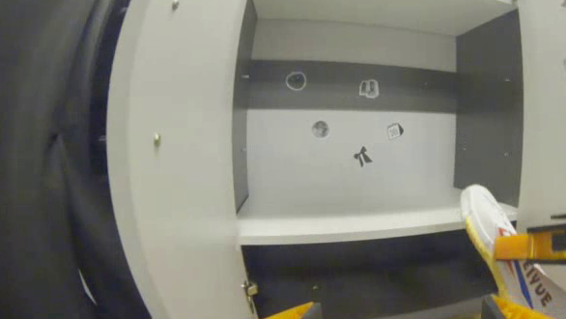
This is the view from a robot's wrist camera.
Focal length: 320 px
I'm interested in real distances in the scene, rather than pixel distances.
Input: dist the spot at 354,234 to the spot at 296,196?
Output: 273 millimetres
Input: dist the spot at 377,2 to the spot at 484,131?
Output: 382 millimetres
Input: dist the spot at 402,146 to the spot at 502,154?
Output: 240 millimetres
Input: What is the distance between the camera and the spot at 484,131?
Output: 535 millimetres
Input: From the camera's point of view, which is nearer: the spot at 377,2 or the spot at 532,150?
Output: the spot at 532,150
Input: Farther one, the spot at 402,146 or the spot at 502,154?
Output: the spot at 402,146
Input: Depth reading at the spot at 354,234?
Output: 431 millimetres
